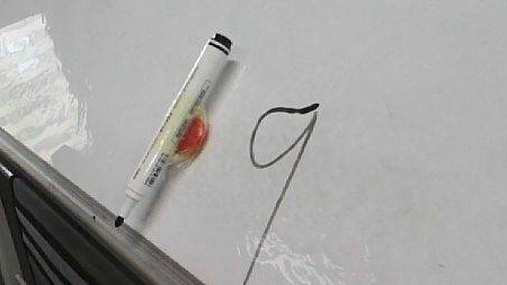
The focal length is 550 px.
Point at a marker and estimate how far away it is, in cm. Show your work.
Location: (206, 70)
Endpoints: (118, 226), (225, 37)
Span in the image = sqrt((225 - 118)^2 + (226 - 37)^2) = 217 px
Physical span: about 14.4 cm
Distance = focal length * physical span / span in the image = 550 * 14.4 / 217 = 36.5 cm
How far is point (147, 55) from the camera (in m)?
0.432
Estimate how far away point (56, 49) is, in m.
0.547
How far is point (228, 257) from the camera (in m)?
0.314
